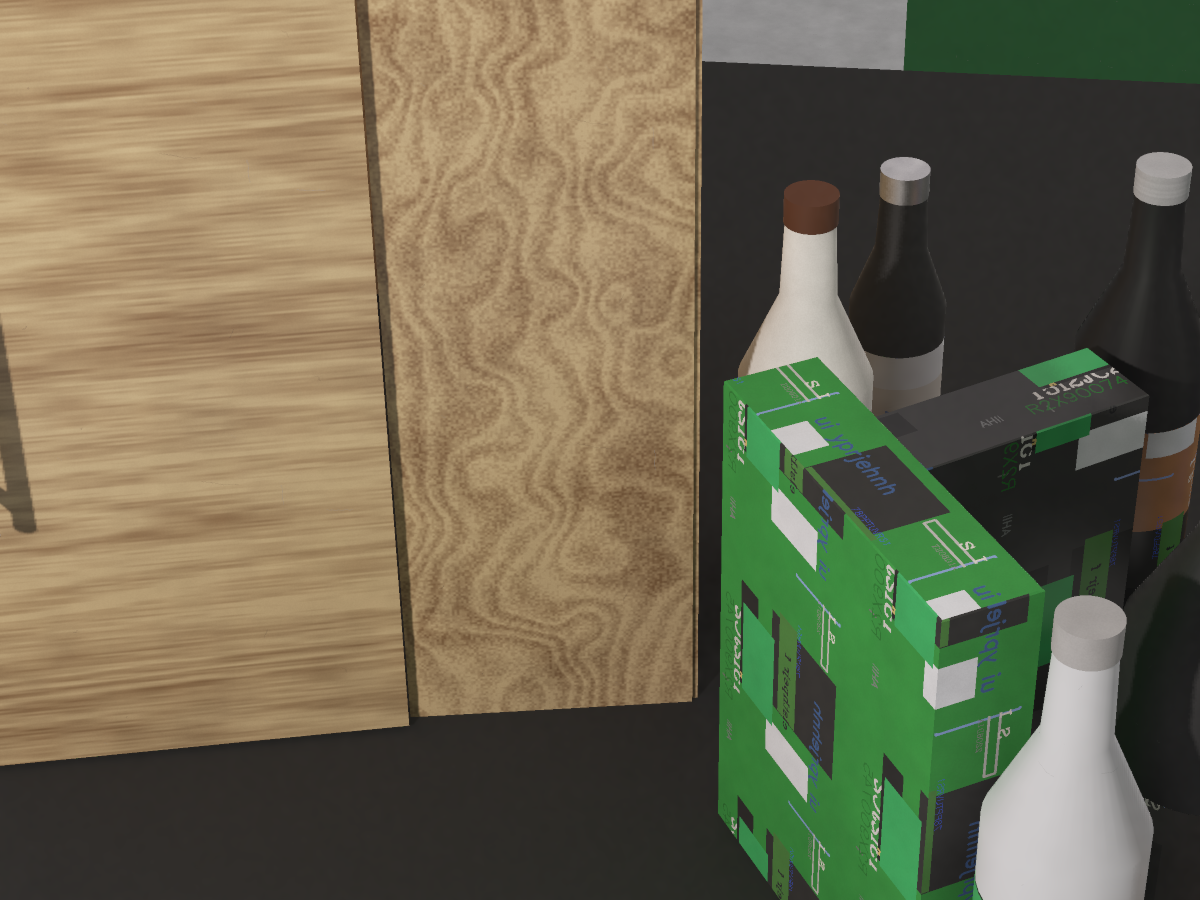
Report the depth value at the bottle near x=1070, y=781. Looks like 1.11 meters.
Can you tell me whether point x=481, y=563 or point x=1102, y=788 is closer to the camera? Point x=1102, y=788, by the look of it.
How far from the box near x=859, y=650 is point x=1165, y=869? Approximately 0.18 meters.
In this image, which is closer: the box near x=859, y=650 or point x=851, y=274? The box near x=859, y=650, it seems.
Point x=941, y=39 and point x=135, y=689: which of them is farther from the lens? Point x=941, y=39 is further away.
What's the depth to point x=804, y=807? Maybe 1.31 meters.
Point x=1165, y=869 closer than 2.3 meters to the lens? Yes.
